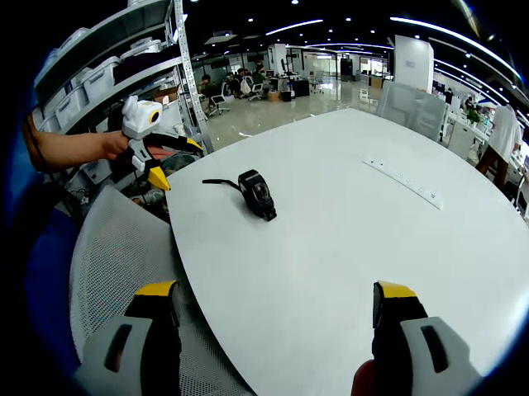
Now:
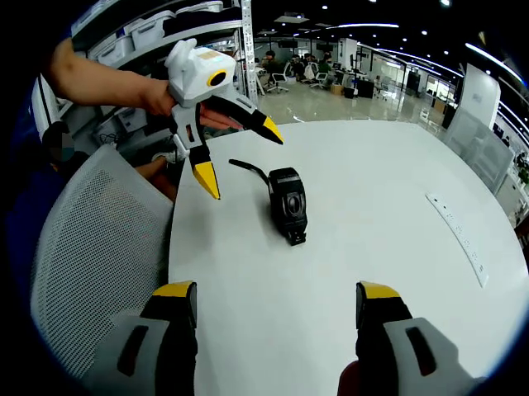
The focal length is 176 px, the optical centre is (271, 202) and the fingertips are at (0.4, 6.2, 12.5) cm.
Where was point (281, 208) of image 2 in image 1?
[253, 196]
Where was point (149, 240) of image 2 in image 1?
[161, 253]
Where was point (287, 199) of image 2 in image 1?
[255, 188]
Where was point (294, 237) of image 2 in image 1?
[268, 214]
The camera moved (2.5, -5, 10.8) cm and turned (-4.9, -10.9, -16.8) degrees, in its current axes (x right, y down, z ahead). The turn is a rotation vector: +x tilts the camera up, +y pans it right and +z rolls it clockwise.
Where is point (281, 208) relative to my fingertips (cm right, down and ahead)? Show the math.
In image 1: (253, 196)
Lens distortion: small
Corrected for the turn = (253, 196) rotated by (4.9, 10.9, 16.8) degrees = (291, 181)
Disparity in y = 181 - 208 = -27 px
Pixels from centre = 181 - 202 = -21 px
Depth = (focal length * move down - pixels from centre * move ahead) / disparity = (176 * (-5) - (-21) * 10.8) / (-27) = (-880 - (-226.8)) / (-27) = -653.2 / (-27) = 24.2 cm
Right of the camera = (x - centre x) * depth / focal length = (281 - 271) * 24.2 / 176 = 1.4 cm
Down from the camera = (y - centre y) * depth / focal length = (208 - 202) * 24.2 / 176 = 0.8 cm
Offset = (right, down, depth) - fingertips = (1.4, 0.8, 24.2) - (0.4, 6.2, 12.5) = (1.0, -5.4, 11.7) cm
Between the fingers? no
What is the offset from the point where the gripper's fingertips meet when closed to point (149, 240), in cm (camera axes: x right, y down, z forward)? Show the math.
In image 1: (161, 253)
Lens distortion: large, but it mostly cancels out here
Corrected for the turn = (161, 253) rotated by (4.9, 10.9, 16.8) degrees = (197, 208)
Disparity in x = 197 - 149 = 48 px
Pixels from centre = 197 - 271 = -74 px
Depth = (focal length * move right - pixels from centre * move ahead) / disparity = (176 * 2.5 - (-74) * 10.8) / 48 = (440 - (-799.2)) / 48 = 1239.2 / 48 = 25.8 cm
Right of the camera: about -22.3 cm
Down from the camera: about 6.9 cm
Offset = (right, down, depth) - fingertips = (-22.3, 6.9, 25.8) - (0.4, 6.2, 12.5) = (-22.7, 0.7, 13.3) cm
Between the fingers? no
